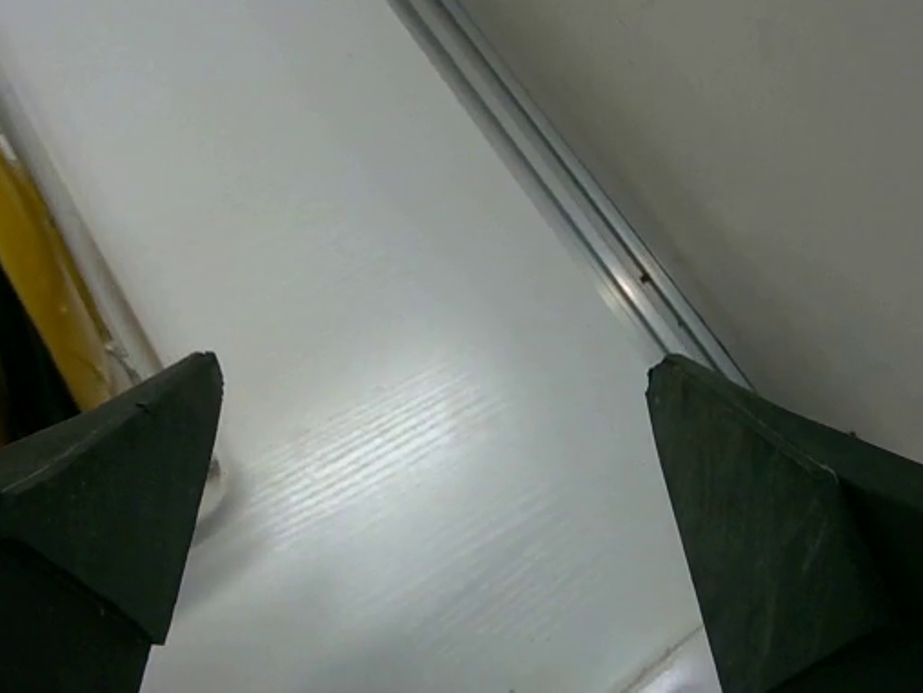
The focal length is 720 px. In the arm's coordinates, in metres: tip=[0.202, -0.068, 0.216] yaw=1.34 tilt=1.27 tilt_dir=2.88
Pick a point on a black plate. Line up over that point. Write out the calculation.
Black plate: at (40, 401)
Where the gripper would land: (389, 490)
Offset right in the picture ≈ -0.119 m
Offset up in the picture ≈ 0.013 m
Picture right, in the arm's axes = (cos(yaw), sin(yaw)) = (cos(1.34), sin(1.34)) = (0.229, 0.973)
Picture up, in the arm's axes = (-sin(yaw), cos(yaw)) = (-0.973, 0.229)
Move = offset right · picture right + offset up · picture up = -0.119 · (0.229, 0.973) + 0.013 · (-0.973, 0.229) = (-0.040, -0.113) m
Goal = tip + move = (0.202, -0.068) + (-0.040, -0.113) = (0.162, -0.181) m
Distance to move = √((-0.040)² + (-0.113)²) = 0.120 m
Lined up before the move (within 0.02 m)? 0.120 ≥ 0.02, so no
